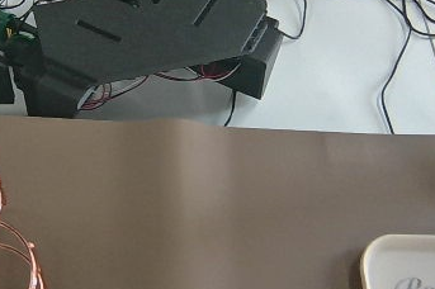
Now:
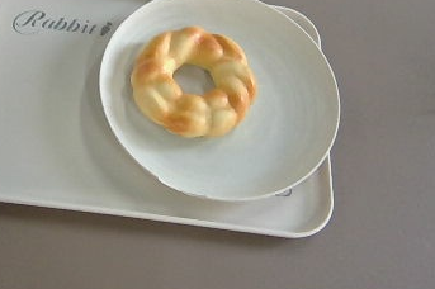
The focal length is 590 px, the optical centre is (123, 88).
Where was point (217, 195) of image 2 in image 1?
out of view
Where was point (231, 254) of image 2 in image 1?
out of view
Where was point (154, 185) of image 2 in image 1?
out of view
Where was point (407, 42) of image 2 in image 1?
out of view
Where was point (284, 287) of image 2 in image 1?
out of view
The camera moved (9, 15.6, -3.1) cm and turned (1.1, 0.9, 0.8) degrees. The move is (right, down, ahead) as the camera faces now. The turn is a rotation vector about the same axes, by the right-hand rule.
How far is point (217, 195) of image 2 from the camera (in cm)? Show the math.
Match in image 1: out of view, so can't triangulate
Estimated depth ≈ 43.3 cm
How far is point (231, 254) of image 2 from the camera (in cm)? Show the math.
Match in image 1: out of view, so can't triangulate
Estimated depth ≈ 41.1 cm
